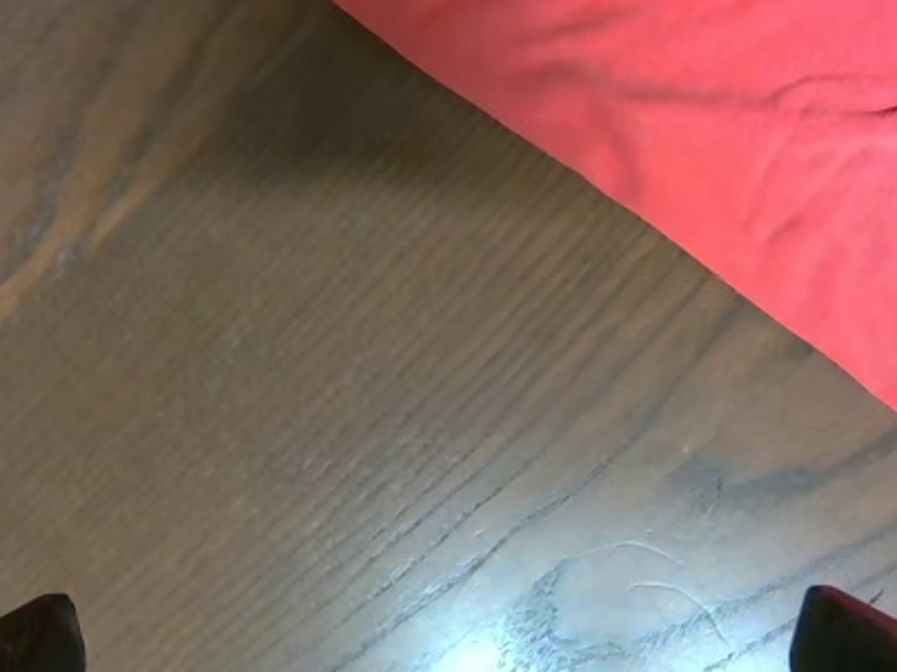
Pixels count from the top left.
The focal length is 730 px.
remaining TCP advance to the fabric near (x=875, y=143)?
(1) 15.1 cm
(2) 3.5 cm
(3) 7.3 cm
(1)
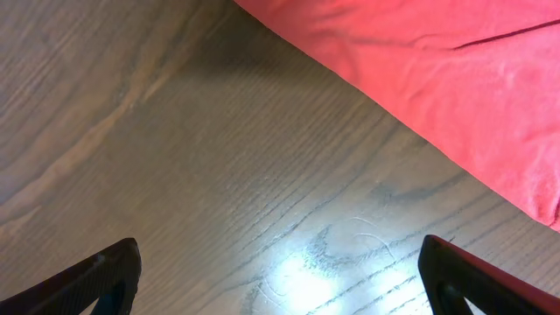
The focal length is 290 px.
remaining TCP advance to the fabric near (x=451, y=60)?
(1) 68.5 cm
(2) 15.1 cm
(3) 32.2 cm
(2)
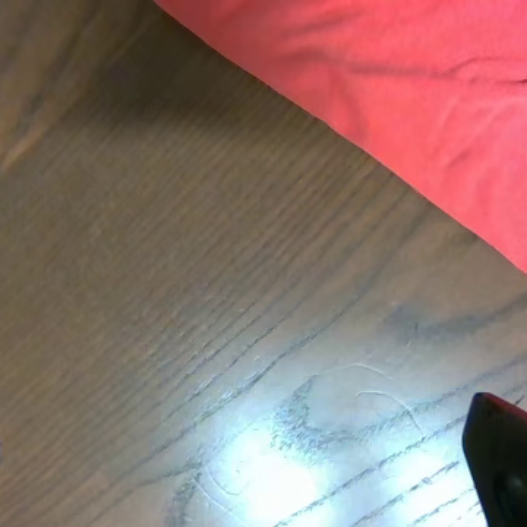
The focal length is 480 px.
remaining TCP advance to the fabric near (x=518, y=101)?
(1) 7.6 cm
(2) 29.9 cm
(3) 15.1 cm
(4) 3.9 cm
(3)
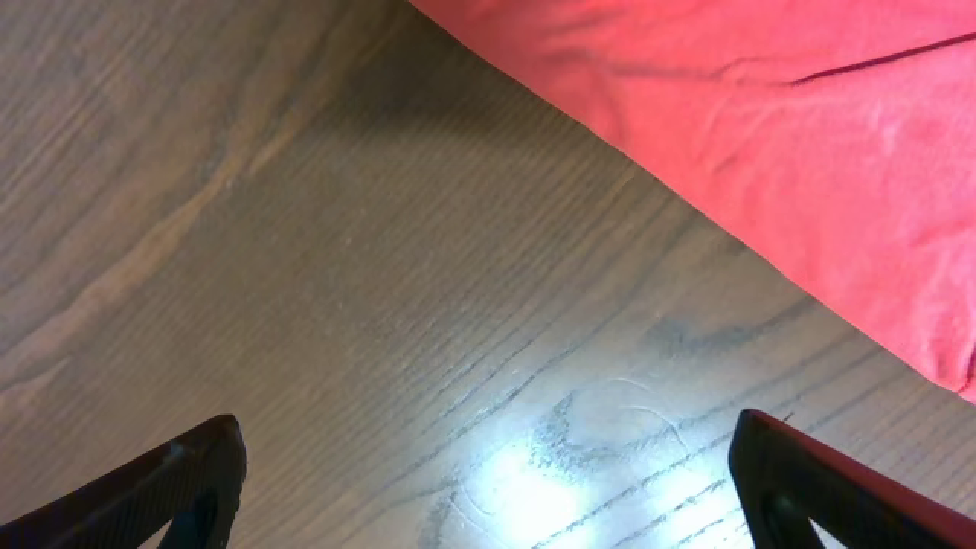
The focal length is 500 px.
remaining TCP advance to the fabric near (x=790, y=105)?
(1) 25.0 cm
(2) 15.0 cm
(2)
